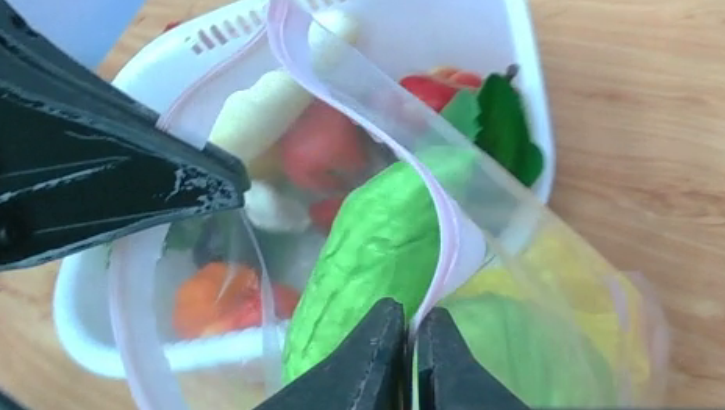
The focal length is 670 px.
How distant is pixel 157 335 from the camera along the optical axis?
0.736 ft

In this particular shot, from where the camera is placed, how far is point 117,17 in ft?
3.044

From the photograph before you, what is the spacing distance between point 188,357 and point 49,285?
1.818 feet

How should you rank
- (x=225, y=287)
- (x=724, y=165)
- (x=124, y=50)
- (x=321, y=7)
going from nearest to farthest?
1. (x=225, y=287)
2. (x=724, y=165)
3. (x=321, y=7)
4. (x=124, y=50)

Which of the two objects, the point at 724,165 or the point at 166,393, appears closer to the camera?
the point at 166,393

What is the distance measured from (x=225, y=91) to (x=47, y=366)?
53.3 cm

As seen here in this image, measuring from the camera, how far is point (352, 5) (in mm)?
518

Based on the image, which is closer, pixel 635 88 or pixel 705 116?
pixel 705 116

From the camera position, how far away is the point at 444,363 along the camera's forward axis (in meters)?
0.104

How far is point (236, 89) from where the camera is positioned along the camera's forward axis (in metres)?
0.225

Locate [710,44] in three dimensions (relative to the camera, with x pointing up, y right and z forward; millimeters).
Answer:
(129, 278, 512)

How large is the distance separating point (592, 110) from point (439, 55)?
0.132m

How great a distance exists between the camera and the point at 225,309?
0.756ft

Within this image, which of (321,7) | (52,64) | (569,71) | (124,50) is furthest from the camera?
(124,50)

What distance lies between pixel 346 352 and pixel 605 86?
487 millimetres

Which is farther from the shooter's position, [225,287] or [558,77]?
[558,77]

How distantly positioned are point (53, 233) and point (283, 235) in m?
0.072

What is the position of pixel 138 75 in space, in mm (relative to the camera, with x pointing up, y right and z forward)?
(102, -176, 561)

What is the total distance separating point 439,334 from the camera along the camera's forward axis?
12.0 cm

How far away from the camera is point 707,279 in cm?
42.8

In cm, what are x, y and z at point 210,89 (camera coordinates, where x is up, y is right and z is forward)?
(3.7, -4.9, 22.7)

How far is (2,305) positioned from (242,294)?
1.971 ft

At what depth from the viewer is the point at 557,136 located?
0.534 m
